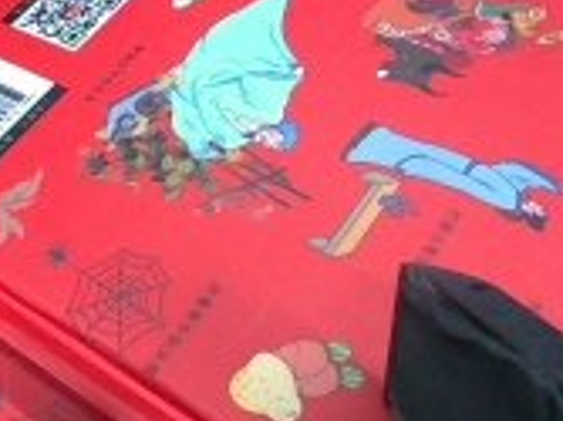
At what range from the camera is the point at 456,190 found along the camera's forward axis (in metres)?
0.134

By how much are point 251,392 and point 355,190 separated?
0.138 ft

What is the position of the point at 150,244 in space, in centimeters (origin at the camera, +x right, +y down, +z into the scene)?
(-2.3, 0.6, 12.9)

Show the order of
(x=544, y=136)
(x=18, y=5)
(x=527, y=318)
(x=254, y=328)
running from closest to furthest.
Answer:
(x=527, y=318), (x=254, y=328), (x=544, y=136), (x=18, y=5)

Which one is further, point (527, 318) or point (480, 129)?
point (480, 129)

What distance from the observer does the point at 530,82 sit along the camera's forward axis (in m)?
0.149

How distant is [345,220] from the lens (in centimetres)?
13.1

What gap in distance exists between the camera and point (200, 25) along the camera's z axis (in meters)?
0.163

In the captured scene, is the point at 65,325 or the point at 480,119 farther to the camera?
the point at 480,119

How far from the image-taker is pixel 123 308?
0.122m

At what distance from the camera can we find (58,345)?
0.392 ft

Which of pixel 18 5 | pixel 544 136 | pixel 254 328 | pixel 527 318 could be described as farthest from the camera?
pixel 18 5

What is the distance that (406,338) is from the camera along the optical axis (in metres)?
0.093

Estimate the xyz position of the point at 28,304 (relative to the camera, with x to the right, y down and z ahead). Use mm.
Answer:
(-44, 17, 123)

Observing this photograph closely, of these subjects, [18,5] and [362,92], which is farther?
[18,5]

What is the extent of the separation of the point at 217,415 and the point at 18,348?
3.8cm

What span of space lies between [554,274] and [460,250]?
14 mm

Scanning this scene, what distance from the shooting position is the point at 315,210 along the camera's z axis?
0.435 feet

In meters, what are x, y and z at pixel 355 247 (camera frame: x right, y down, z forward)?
(0.012, 0.006, 0.128)

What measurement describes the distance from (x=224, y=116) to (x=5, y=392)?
68mm

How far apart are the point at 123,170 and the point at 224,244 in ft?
0.088

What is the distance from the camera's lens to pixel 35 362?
11.9cm

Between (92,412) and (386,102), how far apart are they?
0.260ft
